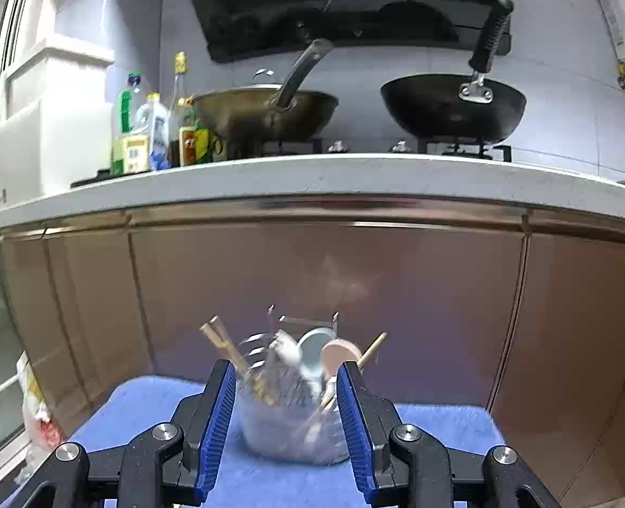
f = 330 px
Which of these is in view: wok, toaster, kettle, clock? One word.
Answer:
Wok
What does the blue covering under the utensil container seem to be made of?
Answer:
Soft fabric, like towelling
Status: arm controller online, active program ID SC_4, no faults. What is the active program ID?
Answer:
SC_4
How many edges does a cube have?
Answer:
A cube has twelve edges.
Depth estimate for the point at pixel (289, 428), please.
Answer:
0.333 metres
Could you work out the distance between the point at pixel (289, 428) and the spot at (246, 502)?
Answer:
0.101 metres
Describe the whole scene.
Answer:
A kitchen counter holds two pans on a stove, with several bottles to the left. Below it, a clear container full of utensils sits on a blue cloth in front of shiny brownish cabinet panels. Two black gripper fingers with blue pads reach in from the bottom of the view.
What is the depth value of the spot at (246, 502)?
Answer:
0.278 metres
